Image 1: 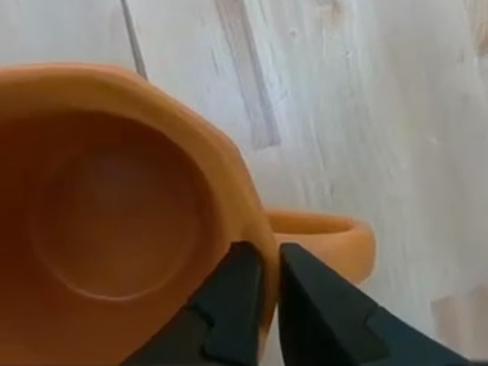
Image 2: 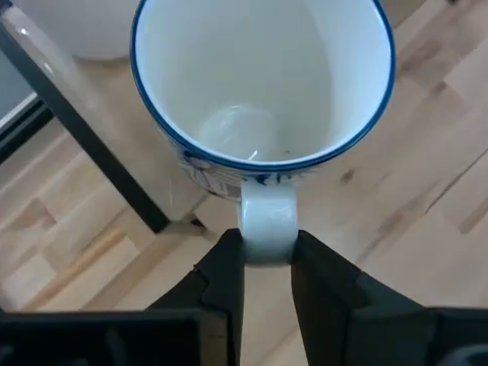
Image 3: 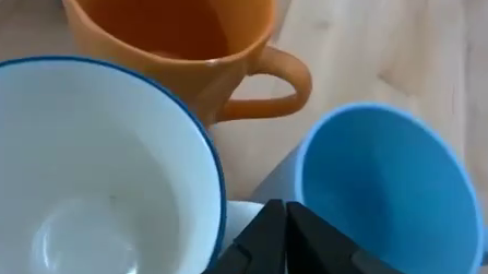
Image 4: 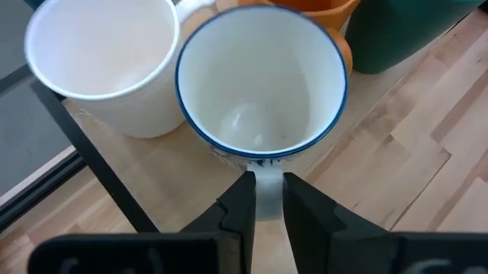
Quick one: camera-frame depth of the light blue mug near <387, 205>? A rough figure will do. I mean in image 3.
Somewhere near 19 cm.

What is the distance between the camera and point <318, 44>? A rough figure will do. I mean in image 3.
Looks like 29 cm.

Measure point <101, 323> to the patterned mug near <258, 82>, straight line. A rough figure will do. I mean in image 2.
Somewhere around 13 cm.

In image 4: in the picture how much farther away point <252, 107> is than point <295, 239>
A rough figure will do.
It's 9 cm deeper.

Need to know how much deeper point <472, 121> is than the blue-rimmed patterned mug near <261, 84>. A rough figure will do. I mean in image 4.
I'd say 23 cm.

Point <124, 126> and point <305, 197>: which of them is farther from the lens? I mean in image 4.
Looks like point <124, 126>.

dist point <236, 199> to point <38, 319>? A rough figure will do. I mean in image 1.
About 7 cm apart.

